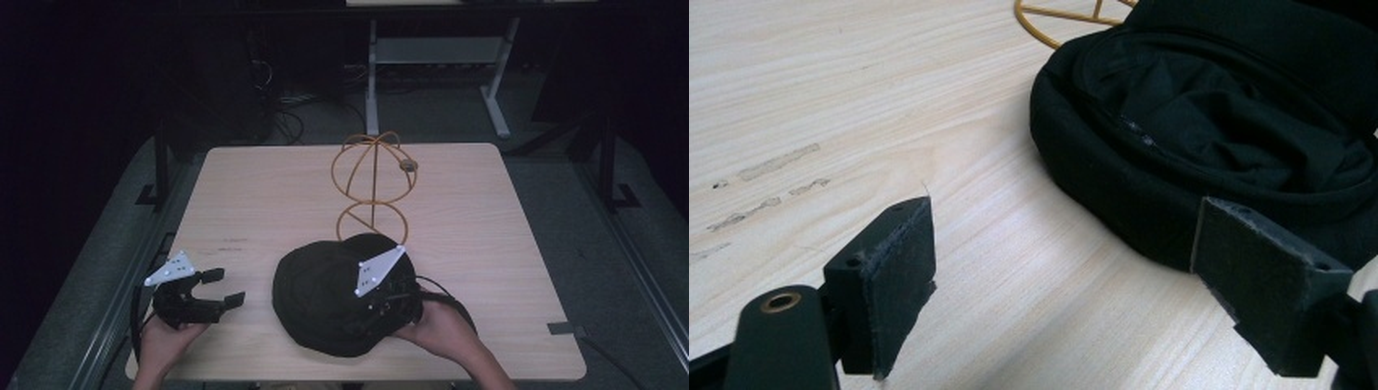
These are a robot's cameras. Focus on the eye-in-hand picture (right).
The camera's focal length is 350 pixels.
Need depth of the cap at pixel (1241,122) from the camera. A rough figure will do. 8 inches
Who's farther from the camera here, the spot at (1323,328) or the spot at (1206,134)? the spot at (1206,134)
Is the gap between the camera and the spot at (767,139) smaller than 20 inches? yes
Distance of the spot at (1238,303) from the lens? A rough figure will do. 3 inches
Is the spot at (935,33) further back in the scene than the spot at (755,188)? yes
